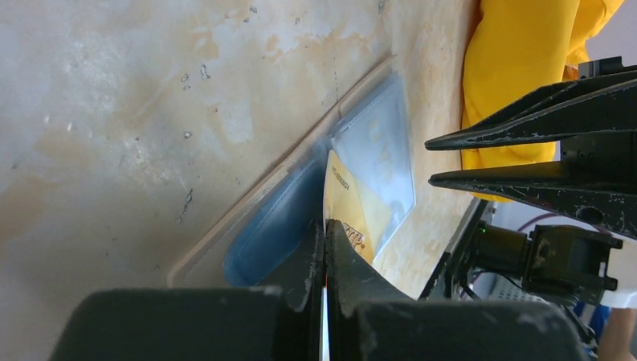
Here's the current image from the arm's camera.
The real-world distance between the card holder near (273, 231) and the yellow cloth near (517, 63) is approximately 26.0 centimeters.
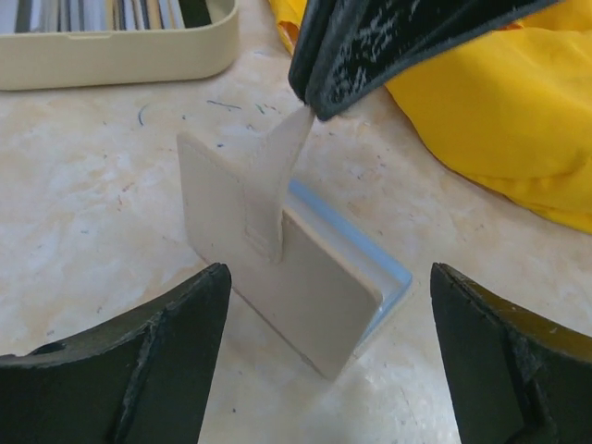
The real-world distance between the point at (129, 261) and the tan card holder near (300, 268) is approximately 11.0 centimeters.
